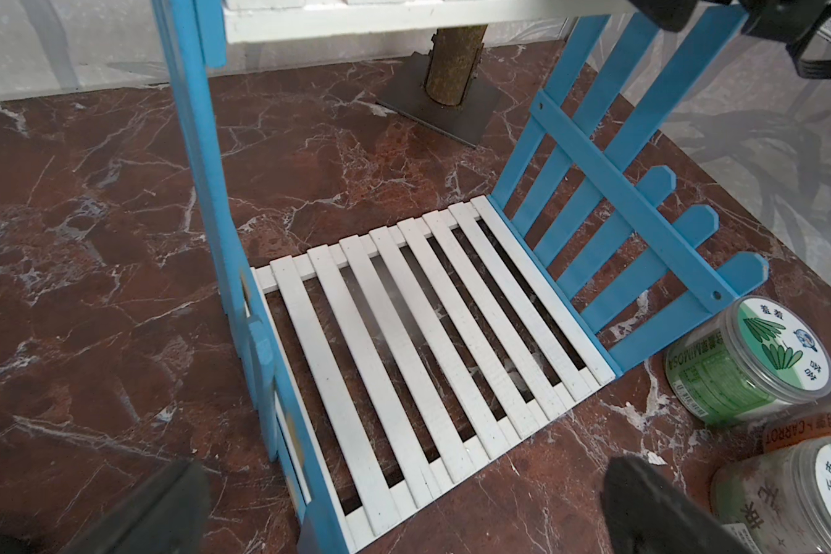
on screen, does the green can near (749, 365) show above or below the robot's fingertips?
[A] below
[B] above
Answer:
[B]
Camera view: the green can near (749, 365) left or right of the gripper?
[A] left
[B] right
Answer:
[B]
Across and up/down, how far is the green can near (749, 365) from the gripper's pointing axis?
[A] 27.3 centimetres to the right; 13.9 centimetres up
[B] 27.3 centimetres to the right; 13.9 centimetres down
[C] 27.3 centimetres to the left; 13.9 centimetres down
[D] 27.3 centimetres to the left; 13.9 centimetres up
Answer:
[B]
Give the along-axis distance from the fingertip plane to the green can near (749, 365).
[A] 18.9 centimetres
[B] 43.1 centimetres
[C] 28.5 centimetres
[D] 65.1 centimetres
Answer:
[A]
